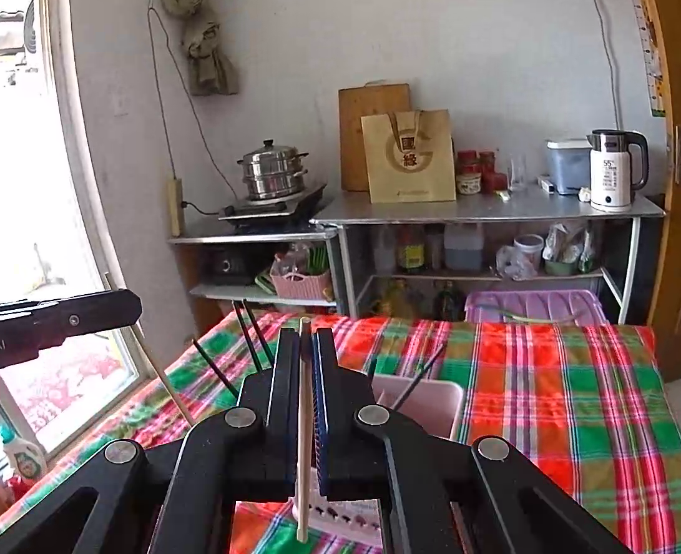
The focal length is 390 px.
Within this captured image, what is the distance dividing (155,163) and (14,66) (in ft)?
6.89

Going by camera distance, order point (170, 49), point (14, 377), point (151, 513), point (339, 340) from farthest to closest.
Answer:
point (14, 377) > point (170, 49) > point (339, 340) > point (151, 513)

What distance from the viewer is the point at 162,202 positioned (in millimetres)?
1423

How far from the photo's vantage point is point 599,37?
3.422ft

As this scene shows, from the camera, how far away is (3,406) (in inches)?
33.78

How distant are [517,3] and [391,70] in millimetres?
621

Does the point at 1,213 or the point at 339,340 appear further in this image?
the point at 1,213

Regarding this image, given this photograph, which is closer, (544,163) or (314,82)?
(544,163)

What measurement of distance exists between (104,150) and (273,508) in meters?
1.32

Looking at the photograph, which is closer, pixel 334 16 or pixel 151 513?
pixel 151 513

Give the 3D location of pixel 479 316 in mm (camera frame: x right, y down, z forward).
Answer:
(499, 146, 1317)

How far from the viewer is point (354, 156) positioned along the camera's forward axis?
1.55 m

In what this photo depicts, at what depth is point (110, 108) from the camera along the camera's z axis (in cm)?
113.5

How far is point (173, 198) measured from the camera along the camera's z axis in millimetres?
1435

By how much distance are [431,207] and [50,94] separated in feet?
4.74

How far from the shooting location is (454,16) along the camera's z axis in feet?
4.00

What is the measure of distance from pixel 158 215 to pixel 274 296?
1.904ft

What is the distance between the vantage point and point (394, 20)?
129.9cm

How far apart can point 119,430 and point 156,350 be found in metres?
1.11

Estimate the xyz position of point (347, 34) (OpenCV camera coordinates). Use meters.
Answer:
(0.051, -1.009, 1.379)

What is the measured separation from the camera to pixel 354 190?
5.245ft

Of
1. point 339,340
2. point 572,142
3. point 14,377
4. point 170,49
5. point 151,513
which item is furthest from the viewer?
point 14,377

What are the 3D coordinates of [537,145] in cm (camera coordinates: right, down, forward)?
(79.9, -50.1, 132.7)
